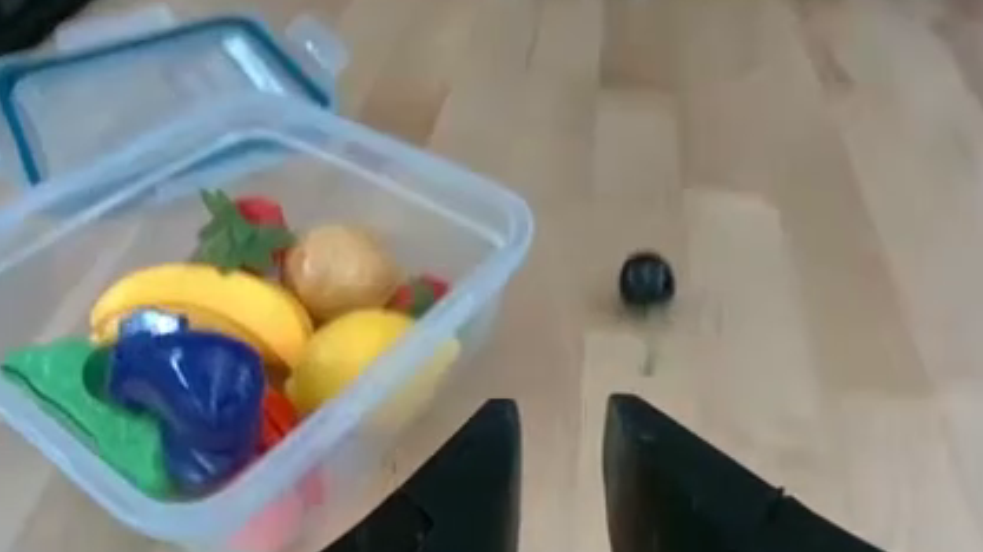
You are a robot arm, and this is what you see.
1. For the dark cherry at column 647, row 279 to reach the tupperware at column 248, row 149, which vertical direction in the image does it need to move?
Up
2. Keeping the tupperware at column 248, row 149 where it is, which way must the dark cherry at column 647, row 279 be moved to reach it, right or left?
Left
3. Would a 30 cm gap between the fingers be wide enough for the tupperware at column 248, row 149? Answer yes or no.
Yes
